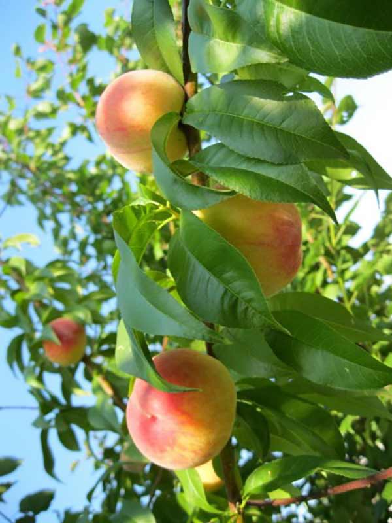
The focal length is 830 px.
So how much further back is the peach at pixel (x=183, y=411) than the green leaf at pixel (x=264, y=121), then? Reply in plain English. How much farther the peach at pixel (x=183, y=411) is than the green leaf at pixel (x=264, y=121) from the camera: 4.0 in.
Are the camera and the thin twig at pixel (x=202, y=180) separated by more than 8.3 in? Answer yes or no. yes
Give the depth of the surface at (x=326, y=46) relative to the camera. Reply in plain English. Along the camera's viewing axis, the surface at (x=326, y=46) is 15.0 in out.
